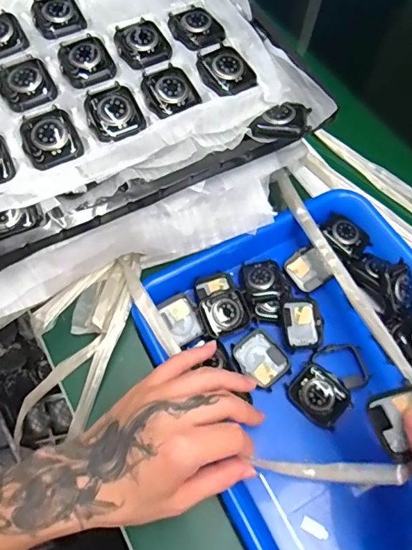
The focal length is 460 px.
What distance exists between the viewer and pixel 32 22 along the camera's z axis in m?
0.352

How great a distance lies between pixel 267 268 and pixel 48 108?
22.9 centimetres

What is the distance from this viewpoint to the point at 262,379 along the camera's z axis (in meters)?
0.392

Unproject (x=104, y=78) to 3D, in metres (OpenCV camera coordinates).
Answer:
(-0.077, -0.148, 0.334)

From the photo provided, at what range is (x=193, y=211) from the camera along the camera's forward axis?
0.363 m

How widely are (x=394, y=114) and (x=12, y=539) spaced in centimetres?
210.2

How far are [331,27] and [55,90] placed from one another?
184.9 centimetres

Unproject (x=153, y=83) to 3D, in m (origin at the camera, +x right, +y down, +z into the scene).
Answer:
(-0.040, -0.146, 0.338)

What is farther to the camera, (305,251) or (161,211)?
(305,251)

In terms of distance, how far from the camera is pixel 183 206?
35.9cm

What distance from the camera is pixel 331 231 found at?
435 millimetres

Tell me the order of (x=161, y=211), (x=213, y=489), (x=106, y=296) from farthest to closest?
(x=106, y=296) → (x=161, y=211) → (x=213, y=489)

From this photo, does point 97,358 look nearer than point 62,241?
No

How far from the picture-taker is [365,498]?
0.369 meters

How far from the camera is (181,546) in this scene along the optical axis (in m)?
0.349

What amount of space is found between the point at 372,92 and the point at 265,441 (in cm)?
197.9

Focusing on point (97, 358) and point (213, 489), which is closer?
point (213, 489)

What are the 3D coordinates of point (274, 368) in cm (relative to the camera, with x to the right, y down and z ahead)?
(5.7, 7.8, 39.6)

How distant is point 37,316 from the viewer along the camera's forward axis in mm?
405

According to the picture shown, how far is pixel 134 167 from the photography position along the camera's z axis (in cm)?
32.8

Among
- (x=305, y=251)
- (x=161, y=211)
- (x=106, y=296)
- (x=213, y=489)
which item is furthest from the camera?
(x=305, y=251)

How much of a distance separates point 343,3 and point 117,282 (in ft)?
5.976

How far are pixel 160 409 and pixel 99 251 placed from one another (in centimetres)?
13.0
